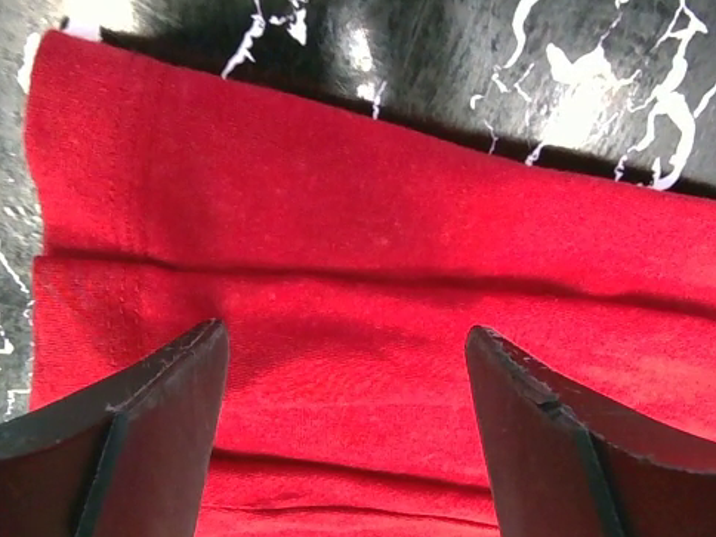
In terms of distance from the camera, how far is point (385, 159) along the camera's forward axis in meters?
0.130

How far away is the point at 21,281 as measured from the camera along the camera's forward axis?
0.492 feet

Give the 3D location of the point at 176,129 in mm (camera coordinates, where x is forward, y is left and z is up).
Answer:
(119, 38, 29)

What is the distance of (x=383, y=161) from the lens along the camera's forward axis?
0.131 meters

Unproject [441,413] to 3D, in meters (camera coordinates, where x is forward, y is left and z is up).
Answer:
(0.191, -0.028, -0.048)

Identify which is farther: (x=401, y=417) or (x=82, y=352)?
(x=401, y=417)

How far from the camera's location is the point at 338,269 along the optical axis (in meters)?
0.149

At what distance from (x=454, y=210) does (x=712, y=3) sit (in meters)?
0.077

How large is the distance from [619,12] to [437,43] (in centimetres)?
4.3

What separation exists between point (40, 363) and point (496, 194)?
0.122 metres

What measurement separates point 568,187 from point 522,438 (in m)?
0.068

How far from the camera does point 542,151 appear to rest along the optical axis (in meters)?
0.149

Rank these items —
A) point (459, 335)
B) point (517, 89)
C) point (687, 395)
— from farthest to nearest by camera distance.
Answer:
1. point (687, 395)
2. point (459, 335)
3. point (517, 89)

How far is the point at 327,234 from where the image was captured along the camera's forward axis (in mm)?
140

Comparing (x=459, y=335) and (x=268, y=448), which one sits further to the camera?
(x=268, y=448)

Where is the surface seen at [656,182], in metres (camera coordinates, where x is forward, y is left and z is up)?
(0.159, -0.082, 0.024)

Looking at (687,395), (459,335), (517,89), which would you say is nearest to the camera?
(517,89)

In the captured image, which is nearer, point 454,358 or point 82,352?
point 82,352

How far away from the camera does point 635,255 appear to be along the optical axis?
15.8 cm

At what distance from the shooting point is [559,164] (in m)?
0.152

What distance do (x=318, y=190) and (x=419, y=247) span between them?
31mm

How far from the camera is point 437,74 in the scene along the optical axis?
135mm

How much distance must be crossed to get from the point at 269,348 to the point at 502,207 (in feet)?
0.230
